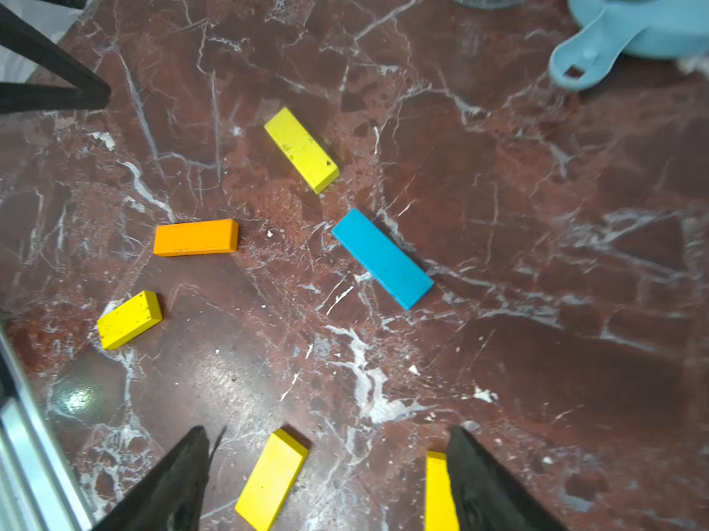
Prompt: distance from camera to point (106, 449)?
Response: 26.9cm

Prompt: Give me the depth of point (186, 160).
Response: 32.8cm

Prompt: How far from point (246, 252) is point (76, 190)?
Response: 25.8cm

